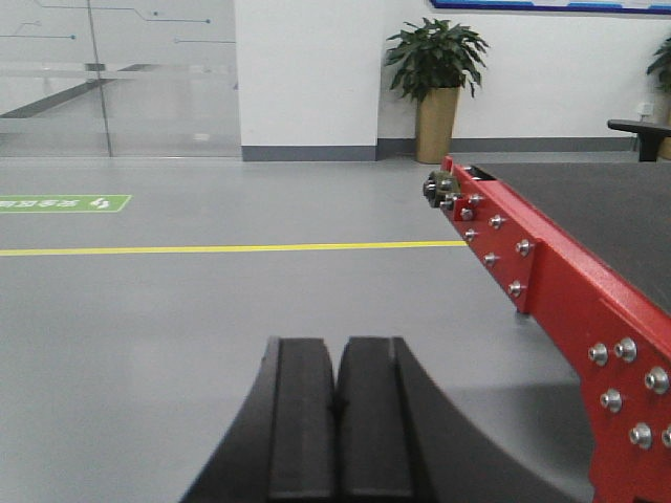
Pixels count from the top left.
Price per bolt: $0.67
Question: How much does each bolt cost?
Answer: Each bolt costs $0.67.

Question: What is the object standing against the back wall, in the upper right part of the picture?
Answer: It is a leafy green plant in a tall tan pot.

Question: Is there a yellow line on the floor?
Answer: Yes, a yellow line runs across the floor.

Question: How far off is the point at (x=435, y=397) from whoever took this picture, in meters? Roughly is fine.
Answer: 0.1m

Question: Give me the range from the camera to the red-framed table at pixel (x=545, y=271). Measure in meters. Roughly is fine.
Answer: 0.6m

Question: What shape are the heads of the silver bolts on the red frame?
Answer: The bolt heads are round.

